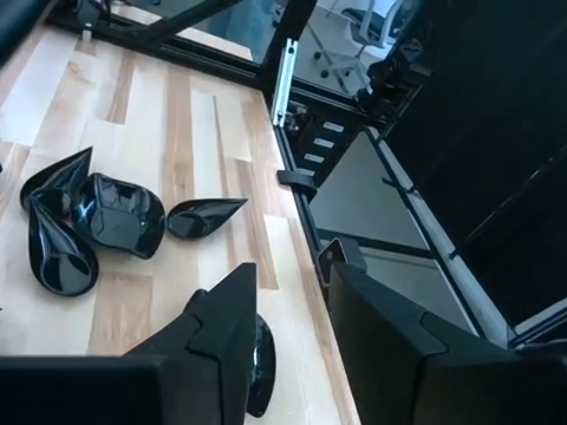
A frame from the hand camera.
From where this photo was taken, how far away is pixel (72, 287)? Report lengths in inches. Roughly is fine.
Close to 12 inches.
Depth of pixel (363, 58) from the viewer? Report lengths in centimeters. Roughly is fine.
The camera is 342 centimeters from pixel (363, 58).
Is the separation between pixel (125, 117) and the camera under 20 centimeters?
No
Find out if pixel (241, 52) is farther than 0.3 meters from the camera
Yes
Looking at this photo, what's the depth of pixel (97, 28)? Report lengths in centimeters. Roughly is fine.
About 59 centimeters from the camera.
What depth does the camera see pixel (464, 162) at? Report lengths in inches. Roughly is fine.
Roughly 90 inches.
